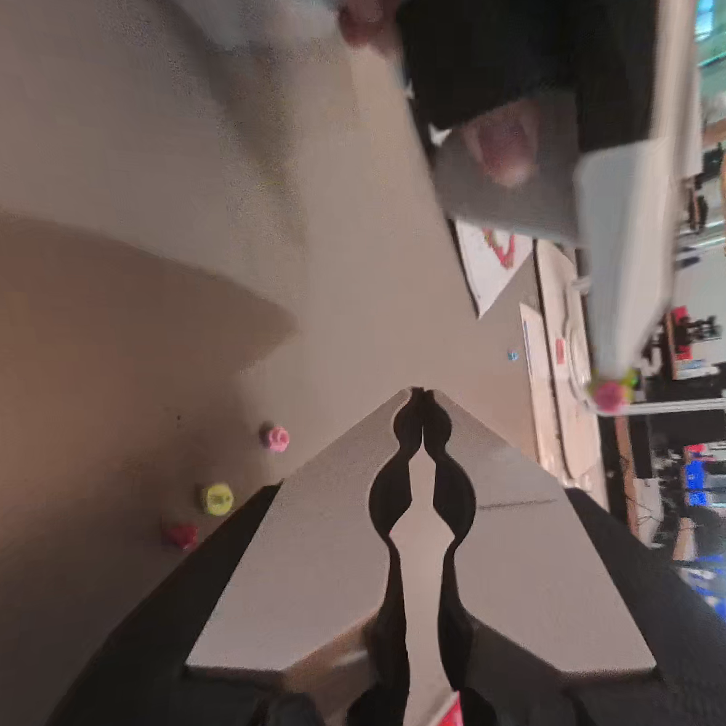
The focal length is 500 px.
distance from the pink stud at 275,437 to the yellow stud at 216,499 in m?
Measured point to point, the pink stud at 275,437 and the yellow stud at 216,499 are 0.025 m apart.

distance from the spot at pixel 545,38 to the red stud at 180,536 in m?
Measured point to point, the spot at pixel 545,38 and the red stud at 180,536 are 0.129 m apart.

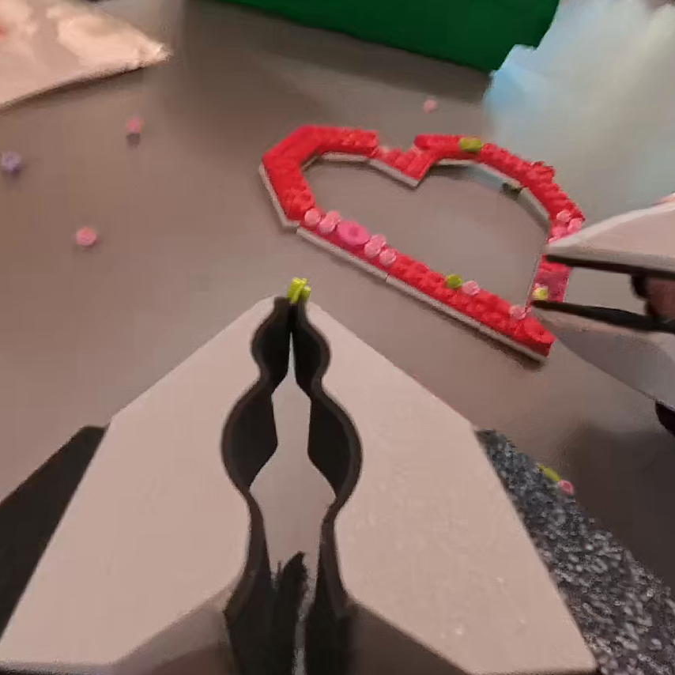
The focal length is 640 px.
distance from the spot at pixel 126,621 to the spot at pixel 179,673 in m?
Measured point to point, the spot at pixel 126,621 and the spot at pixel 179,673 are 0.008 m apart.

distance from the spot at pixel 92,250 to the spot at pixel 238,143 in m?
Measured point to point, the spot at pixel 92,250 and the spot at pixel 238,143 are 0.125 m apart.

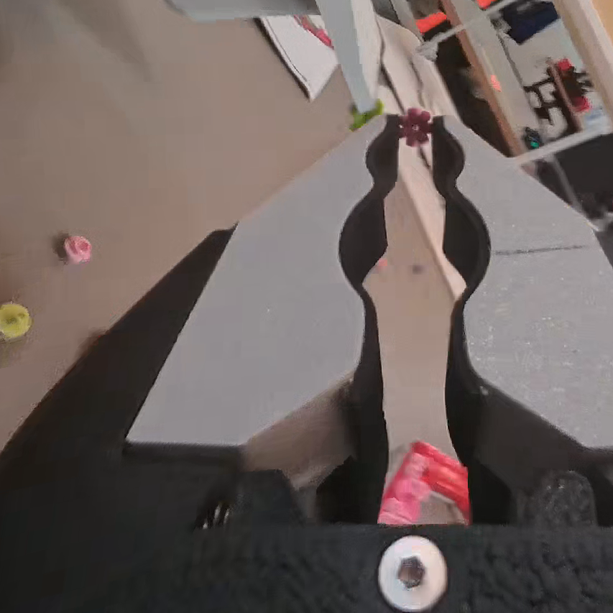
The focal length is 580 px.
distance from the heart at 425,483 to the spot at pixel 269,610 in m?
Measured point to point, the heart at 425,483 and the spot at pixel 269,610 are 0.226 m apart.

distance from the spot at pixel 497,445 to the spot at pixel 589,162 in m?
Measured point to point, the spot at pixel 497,445 and the spot at pixel 589,162 are 2.764 m apart.

